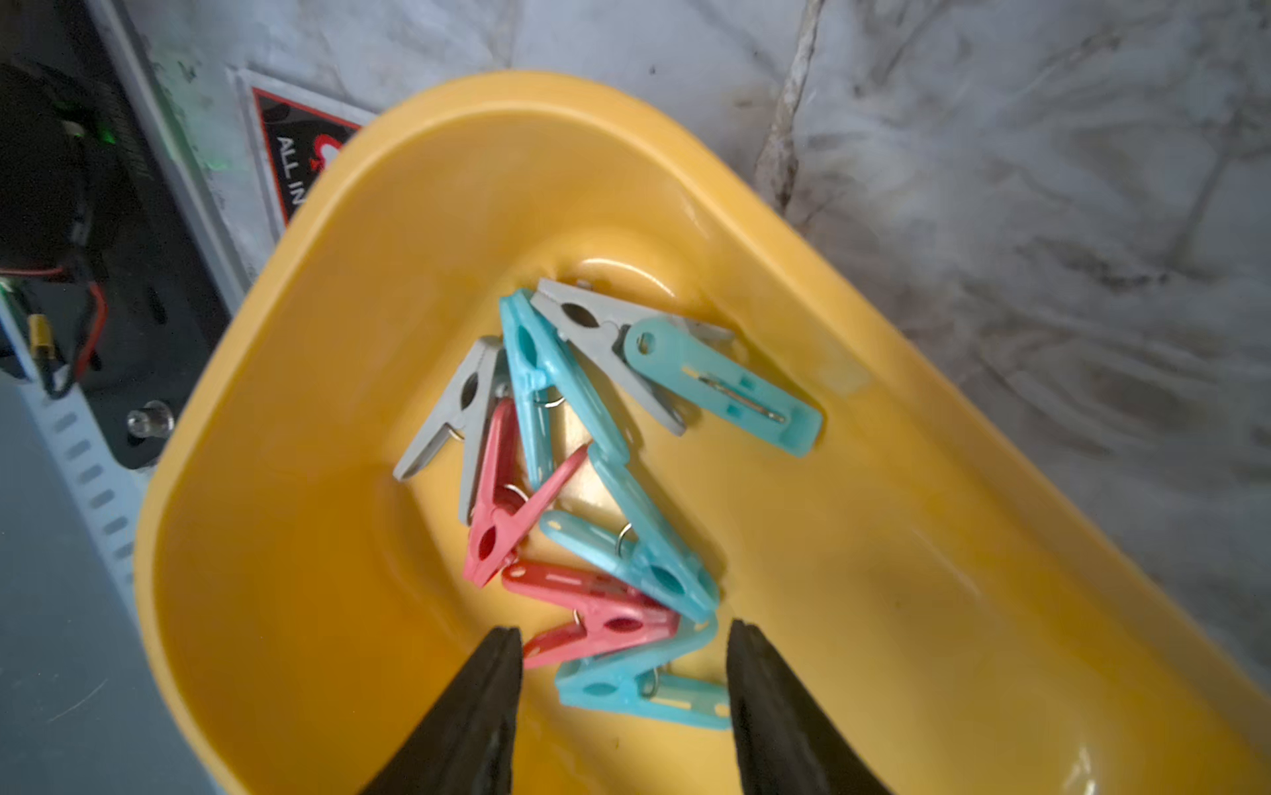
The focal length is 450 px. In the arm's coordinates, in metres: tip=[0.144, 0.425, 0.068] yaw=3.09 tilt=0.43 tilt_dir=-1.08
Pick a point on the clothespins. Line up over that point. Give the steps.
Clothespins: at (645, 519)
Spot straight below the gripper: (656, 572)
Gap right in the picture: about -0.004 m
Gap up in the picture: about 0.015 m
Picture right, in the arm's axes = (cos(yaw), sin(yaw)) = (cos(3.09), sin(3.09)) = (-0.999, 0.052)
Picture up, in the arm's axes = (-sin(yaw), cos(yaw)) = (-0.052, -0.999)
Move = gap right * picture right + gap up * picture up = -0.004 * (-0.999, 0.052) + 0.015 * (-0.052, -0.999) = (0.003, -0.015) m
New position = tip + move = (0.144, 0.425) + (0.003, -0.015) = (0.147, 0.410) m
Distance to move = sqrt(0.003^2 + (-0.015)^2) = 0.015 m
Lined up before the move (within 0.02 m)? 0.015 < 0.02, so yes
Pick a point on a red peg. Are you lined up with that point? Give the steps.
Red peg: at (591, 613)
Spot straight below the gripper: (656, 572)
Gap right in the picture: about -0.019 m
Gap up in the picture: about -0.015 m
Picture right, in the arm's axes = (cos(yaw), sin(yaw)) = (cos(3.09), sin(3.09)) = (-0.999, 0.052)
Picture up, in the arm's axes = (-sin(yaw), cos(yaw)) = (-0.052, -0.999)
Move = gap right * picture right + gap up * picture up = -0.019 * (-0.999, 0.052) + (-0.015) * (-0.052, -0.999) = (0.020, 0.014) m
New position = tip + move = (0.144, 0.425) + (0.020, 0.014) = (0.164, 0.439) m
Distance to move = sqrt(0.020^2 + 0.014^2) = 0.024 m
Lined up (within 0.02 m)? 0.024 >= 0.02, so no
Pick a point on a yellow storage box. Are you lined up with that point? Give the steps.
Yellow storage box: at (310, 414)
Spot straight below the gripper: (656, 572)
Gap right in the picture: about -0.082 m
Gap up in the picture: about 0.044 m
Picture right, in the arm's axes = (cos(yaw), sin(yaw)) = (cos(3.09), sin(3.09)) = (-0.999, 0.052)
Picture up, in the arm's axes = (-sin(yaw), cos(yaw)) = (-0.052, -0.999)
Move = gap right * picture right + gap up * picture up = -0.082 * (-0.999, 0.052) + 0.044 * (-0.052, -0.999) = (0.080, -0.048) m
New position = tip + move = (0.144, 0.425) + (0.080, -0.048) = (0.224, 0.377) m
Distance to move = sqrt(0.080^2 + (-0.048)^2) = 0.093 m
Lined up (within 0.02 m)? 0.093 >= 0.02, so no
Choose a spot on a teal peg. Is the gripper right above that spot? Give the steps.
Teal peg: at (640, 689)
Spot straight below the gripper: (656, 572)
Gap right in the picture: about -0.005 m
Gap up in the picture: about -0.037 m
Picture right, in the arm's axes = (cos(yaw), sin(yaw)) = (cos(3.09), sin(3.09)) = (-0.999, 0.052)
Picture up, in the arm's axes = (-sin(yaw), cos(yaw)) = (-0.052, -0.999)
Move = gap right * picture right + gap up * picture up = -0.005 * (-0.999, 0.052) + (-0.037) * (-0.052, -0.999) = (0.007, 0.037) m
New position = tip + move = (0.144, 0.425) + (0.007, 0.037) = (0.151, 0.462) m
Distance to move = sqrt(0.007^2 + 0.037^2) = 0.038 m
Lined up (within 0.02 m)? 0.038 >= 0.02, so no
